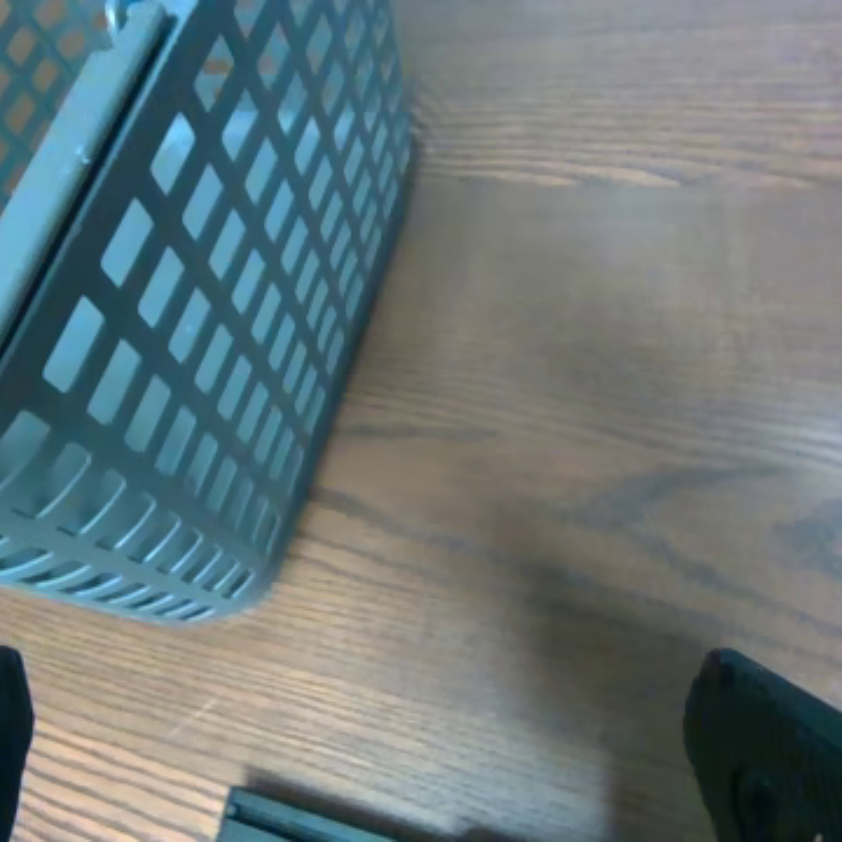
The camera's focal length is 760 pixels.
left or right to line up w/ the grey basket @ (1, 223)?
Left
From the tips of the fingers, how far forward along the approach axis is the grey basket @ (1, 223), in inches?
~4.1 inches
